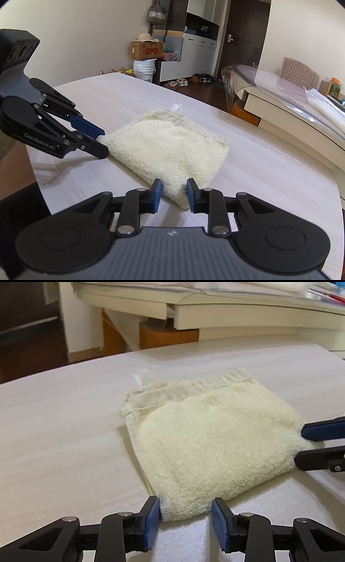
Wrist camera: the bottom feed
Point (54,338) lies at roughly 230.3 cm from the camera.
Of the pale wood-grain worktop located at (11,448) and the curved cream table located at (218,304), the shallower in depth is the pale wood-grain worktop.
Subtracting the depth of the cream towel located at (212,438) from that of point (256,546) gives -12.3 cm.
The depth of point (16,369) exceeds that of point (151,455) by 159.6 cm.
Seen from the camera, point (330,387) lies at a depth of 30.8 cm.
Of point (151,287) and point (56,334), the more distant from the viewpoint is point (56,334).
